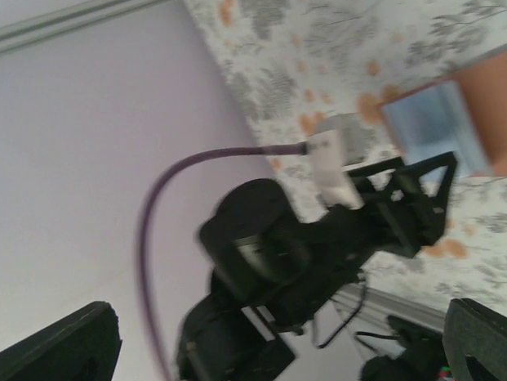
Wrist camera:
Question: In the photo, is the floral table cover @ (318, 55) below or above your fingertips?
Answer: In the photo, the floral table cover @ (318, 55) is above the fingertips.

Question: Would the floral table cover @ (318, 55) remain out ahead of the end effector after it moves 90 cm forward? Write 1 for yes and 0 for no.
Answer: 0

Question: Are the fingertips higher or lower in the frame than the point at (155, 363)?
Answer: In the frame, the fingertips appear higher than the point at (155, 363).

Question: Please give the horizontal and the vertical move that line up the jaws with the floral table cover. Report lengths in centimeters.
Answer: 3.9 cm to the right and 3.9 cm up, then it's aligned.

